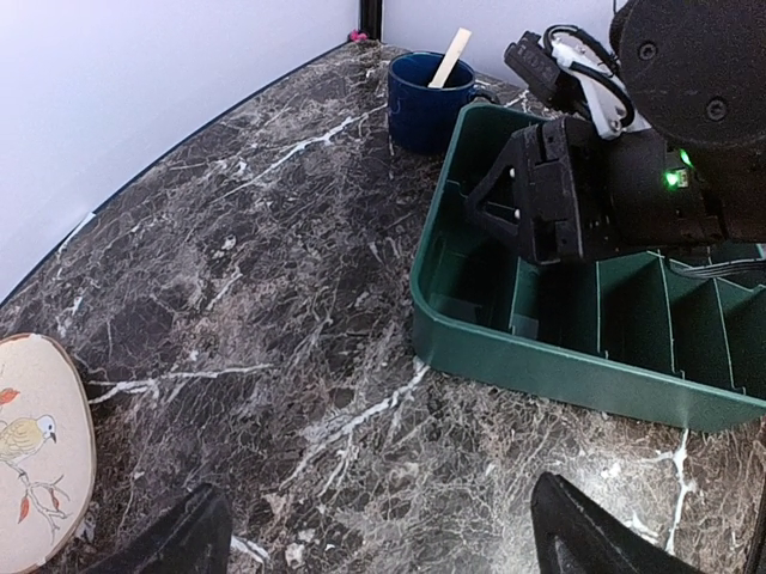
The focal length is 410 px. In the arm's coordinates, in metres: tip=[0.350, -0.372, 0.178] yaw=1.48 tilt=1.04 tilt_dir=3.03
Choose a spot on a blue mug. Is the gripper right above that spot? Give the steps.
Blue mug: at (425, 101)
Spot straight below the gripper: (373, 529)
Gap right in the picture ≈ 0.053 m
Gap up in the picture ≈ 0.345 m
Picture right, in the arm's axes = (cos(yaw), sin(yaw)) = (cos(1.48), sin(1.48)) = (0.091, 0.996)
Picture up, in the arm's axes = (-sin(yaw), cos(yaw)) = (-0.996, 0.091)
Move = gap right × picture right + gap up × picture up = 0.053 × (0.091, 0.996) + 0.345 × (-0.996, 0.091) = (-0.339, 0.084) m
Target = tip + move = (0.350, -0.372) + (-0.339, 0.084) = (0.011, -0.288) m
Length of the move = √((-0.339)² + 0.084²) = 0.349 m
Lined up (within 0.02 m)? 0.349 ≥ 0.02, so no
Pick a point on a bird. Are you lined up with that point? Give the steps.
Bird: at (36, 449)
Spot straight below the gripper: (373, 529)
Gap right in the picture ≈ -0.258 m
Gap up in the picture ≈ 0.024 m
Picture right, in the arm's axes = (cos(yaw), sin(yaw)) = (cos(1.48), sin(1.48)) = (0.091, 0.996)
Picture up, in the arm's axes = (-sin(yaw), cos(yaw)) = (-0.996, 0.091)
Move = gap right × picture right + gap up × picture up = -0.258 × (0.091, 0.996) + 0.024 × (-0.996, 0.091) = (-0.047, -0.255) m
Target = tip + move = (0.350, -0.372) + (-0.047, -0.255) = (0.303, -0.627) m
Length of the move = √((-0.047)² + (-0.255)²) = 0.259 m
Lined up (within 0.02 m)? 0.259 ≥ 0.02, so no
